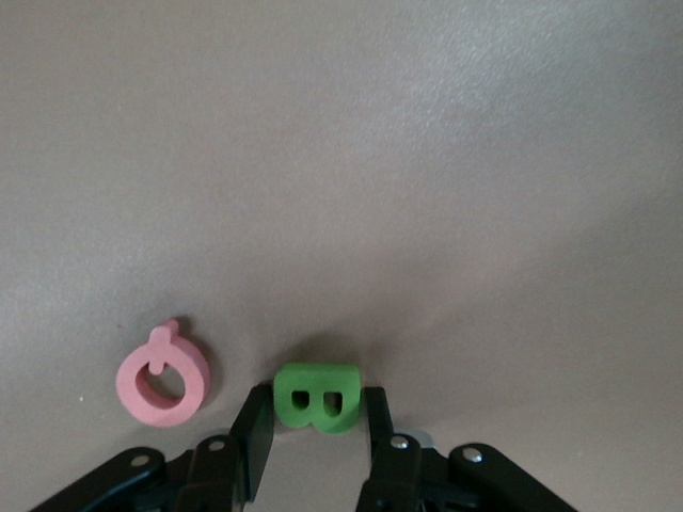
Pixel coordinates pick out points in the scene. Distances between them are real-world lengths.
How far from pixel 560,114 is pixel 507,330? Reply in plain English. It comes to 0.077 m.
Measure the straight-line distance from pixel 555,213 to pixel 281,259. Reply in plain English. That's roughly 0.098 m.
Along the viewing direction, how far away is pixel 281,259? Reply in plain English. Estimated at 0.149 m.
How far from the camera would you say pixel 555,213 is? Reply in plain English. Its depth is about 0.144 m.
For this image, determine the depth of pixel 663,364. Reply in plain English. It's roughly 0.150 m from the lens.
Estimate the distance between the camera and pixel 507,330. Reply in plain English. 0.150 m or so.
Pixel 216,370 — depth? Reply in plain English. Its depth is about 0.157 m.
